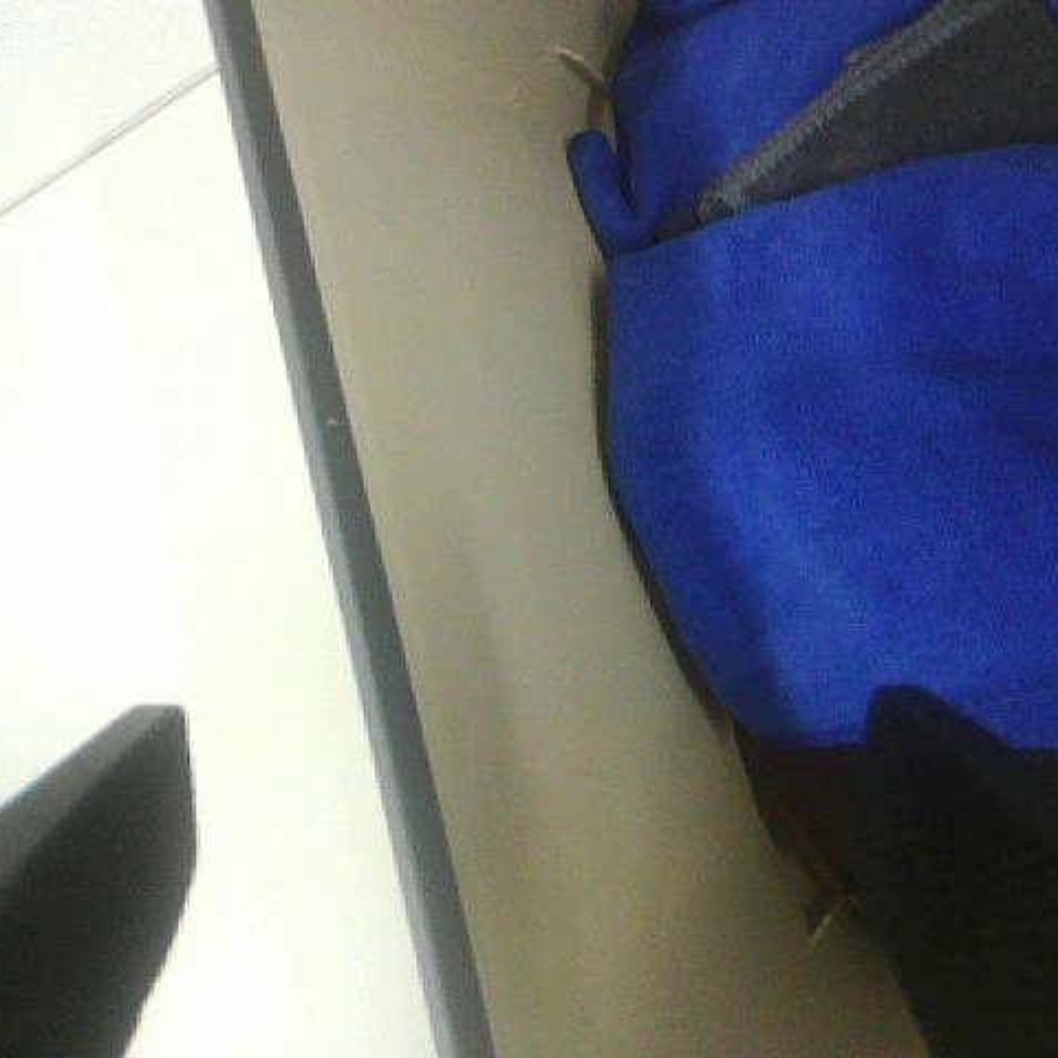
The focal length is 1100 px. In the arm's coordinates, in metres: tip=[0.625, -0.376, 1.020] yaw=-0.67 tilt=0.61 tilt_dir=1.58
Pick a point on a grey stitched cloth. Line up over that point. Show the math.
Grey stitched cloth: at (981, 76)
Where the gripper would land: (777, 673)
Error right in the image ≈ 0.054 m
Error up in the image ≈ 0.167 m
Image right, in the arm's axes = (cos(yaw), sin(yaw)) = (cos(-0.67), sin(-0.67)) = (0.784, -0.621)
Image up, in the arm's axes = (-sin(yaw), cos(yaw)) = (0.621, 0.784)
Move = error right × image right + error up × image up = 0.054 × (0.784, -0.621) + 0.167 × (0.621, 0.784) = (0.146, 0.097) m
Goal = tip + move = (0.625, -0.376) + (0.146, 0.097) = (0.771, -0.279) m
Length of the move = √(0.146² + 0.097²) = 0.175 m
Lined up before moving (within 0.02 m)? 0.175 ≥ 0.02, so no
